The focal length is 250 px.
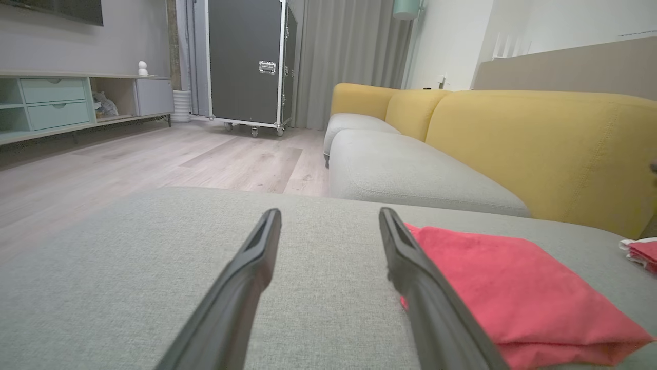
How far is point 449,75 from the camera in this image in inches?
82.17

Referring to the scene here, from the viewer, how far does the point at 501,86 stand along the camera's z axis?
1448mm

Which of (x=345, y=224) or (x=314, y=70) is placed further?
(x=314, y=70)

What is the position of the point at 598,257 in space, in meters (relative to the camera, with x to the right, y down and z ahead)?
(0.432, 0.098, 0.378)

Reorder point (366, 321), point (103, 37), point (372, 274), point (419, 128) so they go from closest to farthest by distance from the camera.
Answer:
point (366, 321)
point (372, 274)
point (419, 128)
point (103, 37)

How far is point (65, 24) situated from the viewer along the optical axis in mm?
1703

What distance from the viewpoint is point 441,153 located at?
116.3cm

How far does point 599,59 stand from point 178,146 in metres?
2.54

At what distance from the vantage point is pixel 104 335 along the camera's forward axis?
188mm

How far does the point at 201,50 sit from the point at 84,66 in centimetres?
158.8

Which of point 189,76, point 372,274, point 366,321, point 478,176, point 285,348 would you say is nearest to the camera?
point 285,348

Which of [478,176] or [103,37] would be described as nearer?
[478,176]

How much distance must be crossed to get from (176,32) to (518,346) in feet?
12.26

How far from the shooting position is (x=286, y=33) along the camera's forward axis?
239.3 cm

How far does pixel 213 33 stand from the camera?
2.28m

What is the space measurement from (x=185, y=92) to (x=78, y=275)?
10.549 ft

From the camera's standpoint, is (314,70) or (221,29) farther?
(314,70)

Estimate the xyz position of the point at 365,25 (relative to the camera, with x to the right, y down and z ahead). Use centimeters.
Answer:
(49.3, -224.1, 324.8)

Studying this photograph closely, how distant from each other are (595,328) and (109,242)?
512 millimetres

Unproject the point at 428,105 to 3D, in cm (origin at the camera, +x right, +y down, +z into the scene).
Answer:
(67.9, -61.3, 168.1)

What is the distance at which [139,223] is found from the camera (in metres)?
0.34

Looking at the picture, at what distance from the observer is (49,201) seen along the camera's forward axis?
3.422 ft

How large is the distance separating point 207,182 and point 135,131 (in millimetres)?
1541
